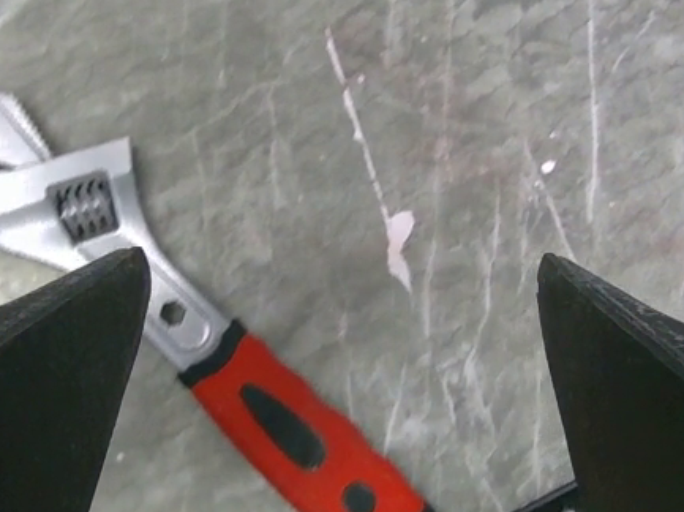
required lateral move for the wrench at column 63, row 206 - left
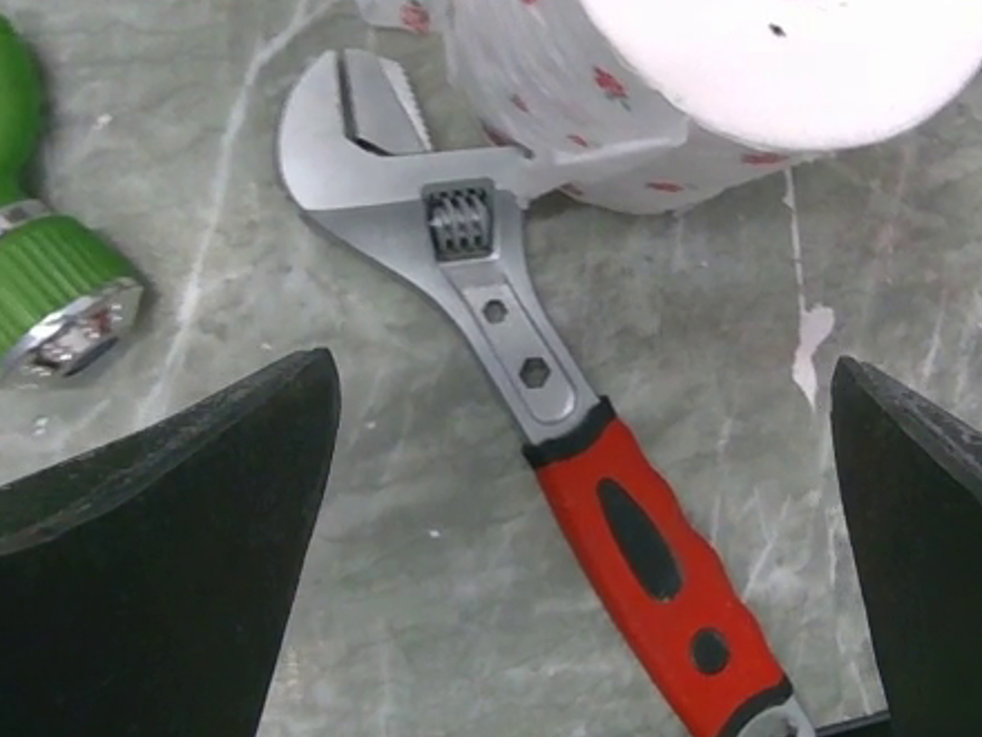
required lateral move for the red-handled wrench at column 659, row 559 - right
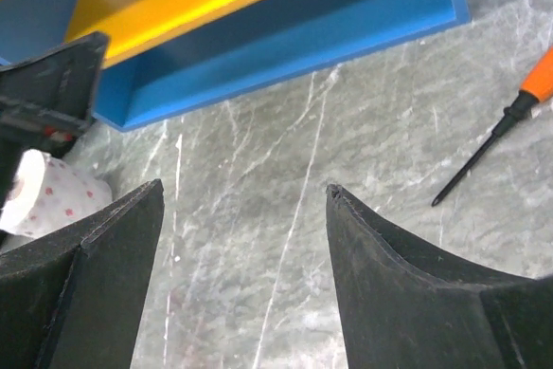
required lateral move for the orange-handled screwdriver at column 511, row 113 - right
